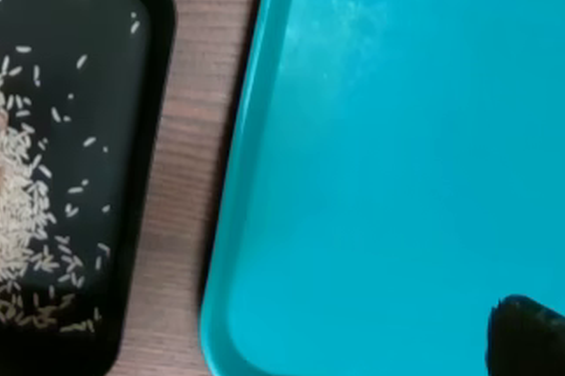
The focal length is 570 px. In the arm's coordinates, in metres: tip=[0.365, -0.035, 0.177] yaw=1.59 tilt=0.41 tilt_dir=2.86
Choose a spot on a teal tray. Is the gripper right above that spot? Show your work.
Teal tray: at (508, 130)
Where the gripper would land: (168, 160)
Error right in the picture ≈ 0.177 m
Error up in the picture ≈ 0.015 m
Picture right, in the arm's axes = (cos(yaw), sin(yaw)) = (cos(1.59), sin(1.59)) = (-0.019, 1.000)
Picture up, in the arm's axes = (-sin(yaw), cos(yaw)) = (-1.000, -0.019)
Move = error right * picture right + error up * picture up = 0.177 * (-0.019, 1.000) + 0.015 * (-1.000, -0.019) = (-0.018, 0.177) m
Target = tip + move = (0.365, -0.035) + (-0.018, 0.177) = (0.347, 0.142) m
Distance to move = sqrt((-0.018)^2 + 0.177^2) = 0.178 m
Lined up (within 0.02 m)? 0.178 >= 0.02, so no
